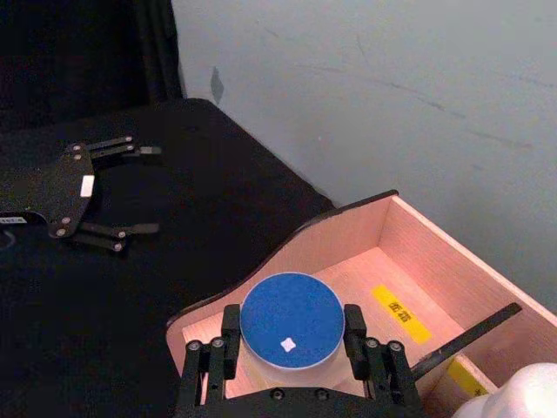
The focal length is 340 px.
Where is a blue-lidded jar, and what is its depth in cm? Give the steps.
Location: (291, 331)
Opposite edges: (240, 320), (344, 320)
Size in pixels = 344 - 240 = 104 px
Actual size ~ 4.7 cm
Distance = focal length * actual size / size in pixels = 340 * 4.7 / 104 = 15.4 cm
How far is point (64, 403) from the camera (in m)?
0.27
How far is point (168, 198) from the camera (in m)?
0.48
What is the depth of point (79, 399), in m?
0.27
